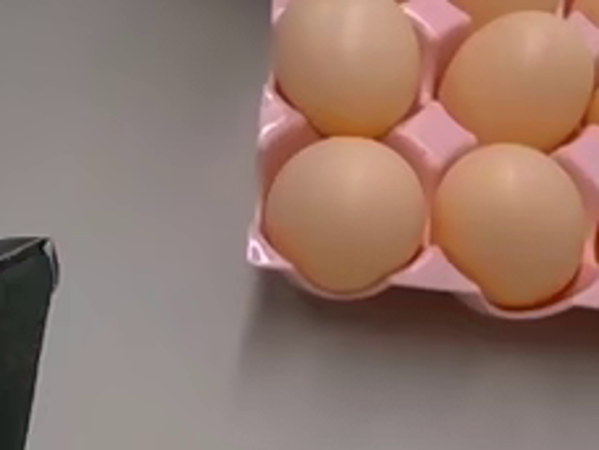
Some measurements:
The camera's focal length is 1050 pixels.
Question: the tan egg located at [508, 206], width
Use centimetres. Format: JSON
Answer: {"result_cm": 4.1}

